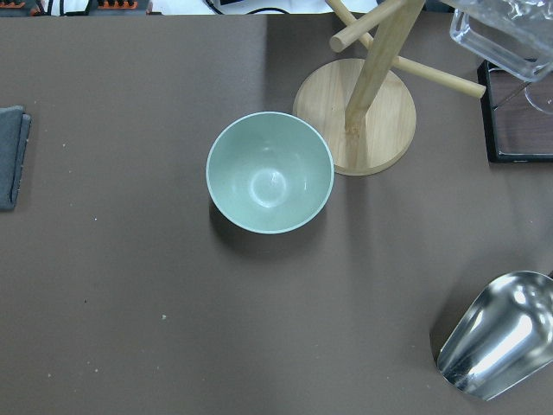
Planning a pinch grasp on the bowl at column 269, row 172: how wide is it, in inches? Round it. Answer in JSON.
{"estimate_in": 5}
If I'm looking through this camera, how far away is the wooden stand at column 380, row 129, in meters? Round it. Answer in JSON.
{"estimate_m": 0.48}
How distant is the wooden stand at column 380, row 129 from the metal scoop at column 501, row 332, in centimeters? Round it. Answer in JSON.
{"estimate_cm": 26}
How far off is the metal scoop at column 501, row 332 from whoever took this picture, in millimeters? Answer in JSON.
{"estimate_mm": 427}
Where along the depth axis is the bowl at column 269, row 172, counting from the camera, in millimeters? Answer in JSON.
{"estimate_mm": 468}
